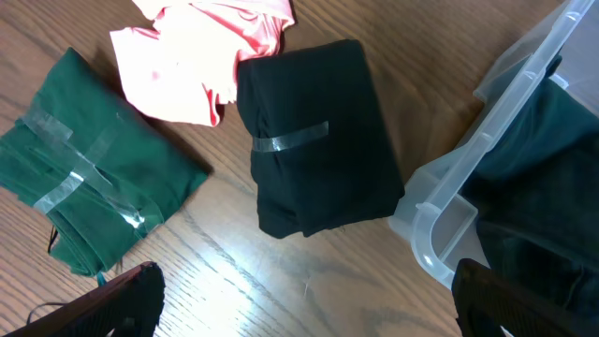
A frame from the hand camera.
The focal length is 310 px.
- the spot at pixel (328, 123) depth estimate (cm): 27.8
- the crumpled coral-pink cloth near (202, 56) depth estimate (cm): 28.4
- the spot at pixel (50, 139) depth estimate (cm): 26.4
- the spot at pixel (403, 58) depth estimate (cm): 33.0
